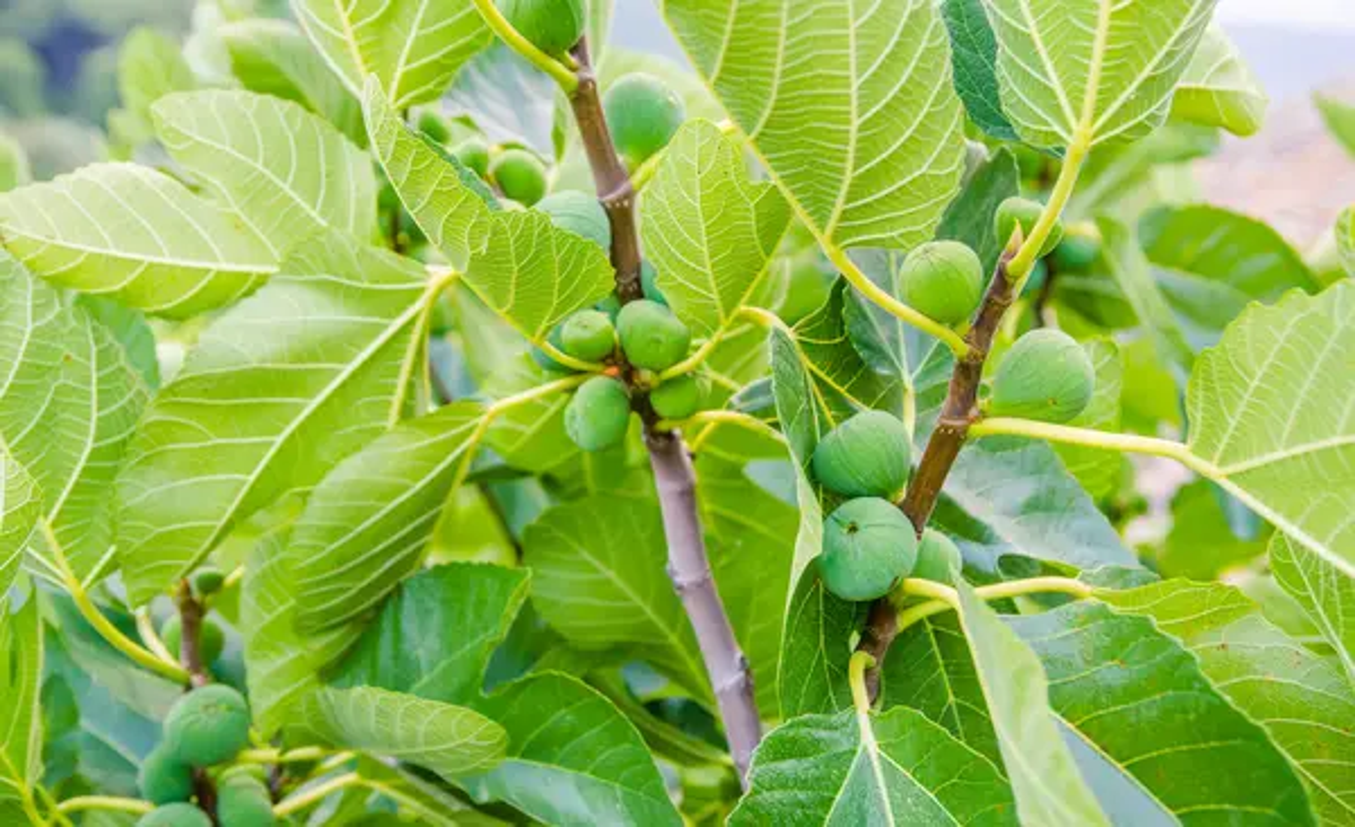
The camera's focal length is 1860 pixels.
width across the unripe fig near <866, 457>	0.032 m
the fig on branch near <866, 550> width estimate	0.033 m
less depth (the tree branch near <671, 441> vs the fig on branch near <866, 550>)	the fig on branch
closer to viewer the large green leaf near <272, 401> vs the unripe fig near <866, 457>	the unripe fig
Distance (the large green leaf near <272, 401>, the unripe fig near <866, 457>)	0.234 m
